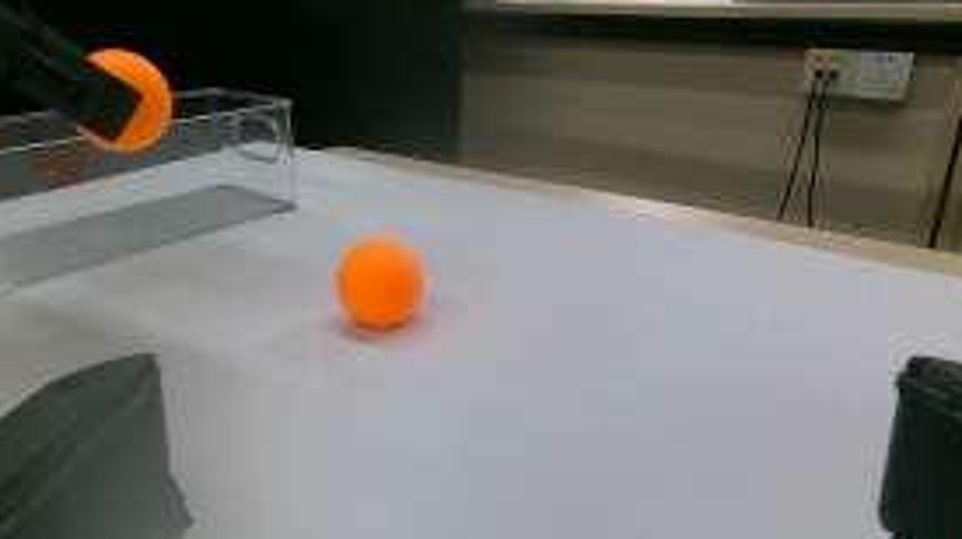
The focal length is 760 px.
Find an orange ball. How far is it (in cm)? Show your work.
Pixel: (379, 274)
Opposite edges: (379, 239), (379, 327)
Apparent span = 327 - 239 = 88 px
Actual span ~ 3.9 cm
Depth = focal length * actual span / apparent span = 760 * 3.9 / 88 = 33.7 cm
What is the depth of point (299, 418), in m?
0.282
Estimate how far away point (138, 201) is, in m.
0.438
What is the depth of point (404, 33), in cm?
116.3
